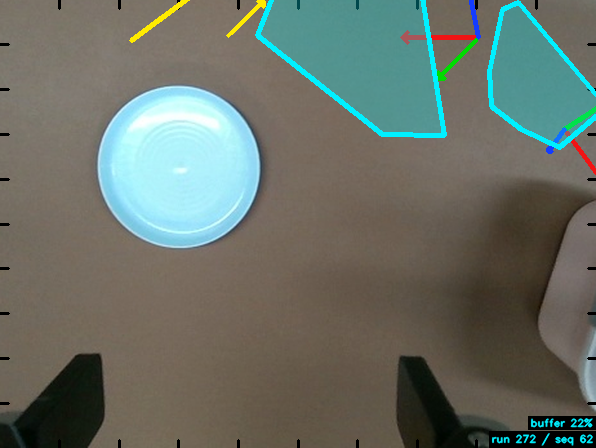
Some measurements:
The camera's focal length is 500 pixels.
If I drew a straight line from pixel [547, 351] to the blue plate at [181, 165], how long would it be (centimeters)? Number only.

50.0

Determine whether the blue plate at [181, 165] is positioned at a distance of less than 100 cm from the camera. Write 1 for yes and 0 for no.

1

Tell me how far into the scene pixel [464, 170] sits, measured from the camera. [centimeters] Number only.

59.6

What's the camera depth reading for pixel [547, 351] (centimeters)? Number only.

63.2

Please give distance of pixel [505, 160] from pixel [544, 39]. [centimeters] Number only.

14.7

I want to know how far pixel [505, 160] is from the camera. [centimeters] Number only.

59.6

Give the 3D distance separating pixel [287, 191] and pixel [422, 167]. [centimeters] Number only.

16.3

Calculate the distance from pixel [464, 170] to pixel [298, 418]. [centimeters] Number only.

36.3

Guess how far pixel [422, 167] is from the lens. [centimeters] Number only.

59.4

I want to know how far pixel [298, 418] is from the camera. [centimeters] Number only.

63.3

